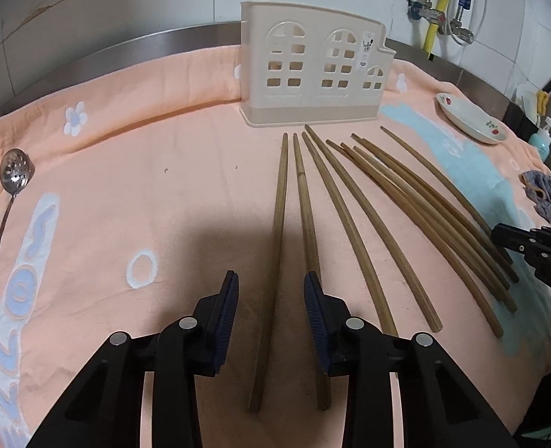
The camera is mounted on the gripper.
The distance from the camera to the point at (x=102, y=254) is 13.9 cm.
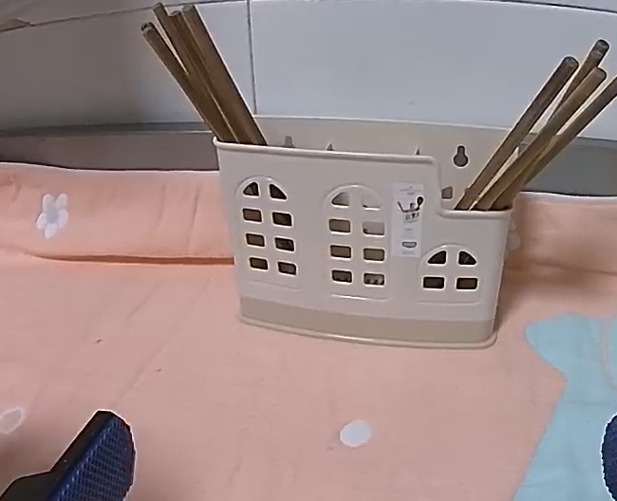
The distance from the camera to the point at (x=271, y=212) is 38.6 cm.
